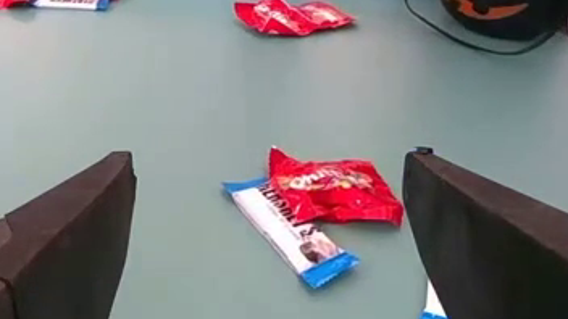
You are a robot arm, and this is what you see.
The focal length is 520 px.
Does the hand show up to the right of the blue-and-white bar seen at 288,234 in the frame? Yes or no?
Answer: no
Which lateral direction should the end effector move to line up with the red packet seen at 333,187?
Answer: right
